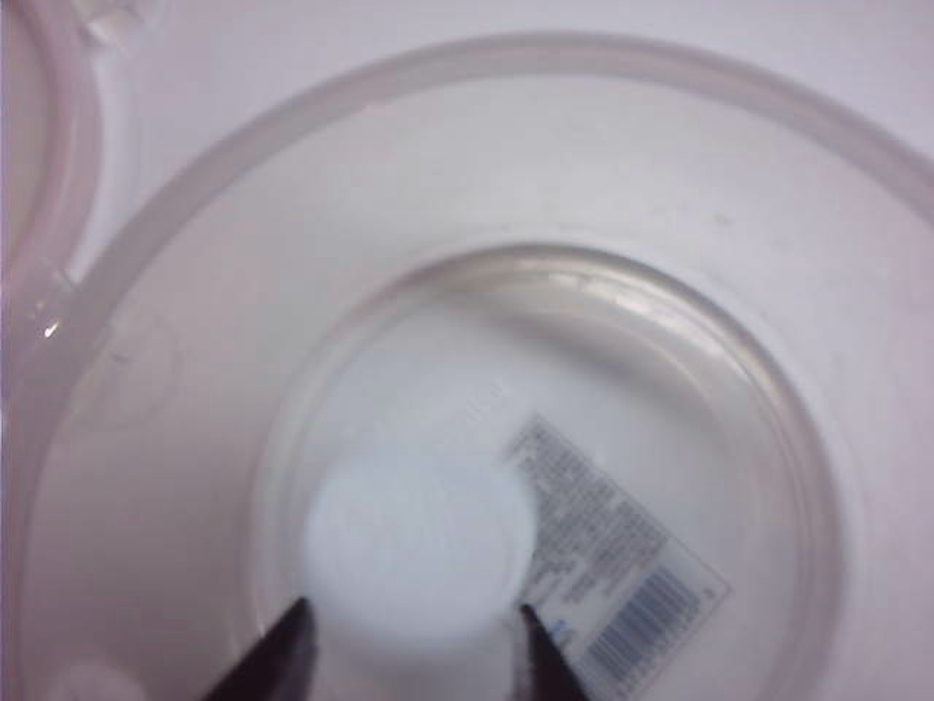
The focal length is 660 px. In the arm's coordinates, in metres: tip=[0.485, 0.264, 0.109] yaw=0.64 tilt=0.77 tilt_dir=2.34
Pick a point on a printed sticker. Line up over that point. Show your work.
Printed sticker: at (628, 571)
Going straight down, the gripper lands at: (470, 562)
Gap right in the picture ≈ 0.035 m
Gap up in the picture ≈ -0.001 m
Picture right, in the arm's axes = (cos(yaw), sin(yaw)) = (cos(0.64), sin(0.64)) = (0.802, 0.597)
Picture up, in the arm's axes = (-sin(yaw), cos(yaw)) = (-0.597, 0.802)
Move = gap right * picture right + gap up * picture up = 0.035 * (0.802, 0.597) + (-0.001) * (-0.597, 0.802) = (0.029, 0.020) m
Goal = tip + move = (0.485, 0.264) + (0.029, 0.020) = (0.514, 0.284) m
Distance to move = sqrt(0.029^2 + 0.020^2) = 0.035 m
Already lined up (within 0.02 m)? 0.035 >= 0.02, so no
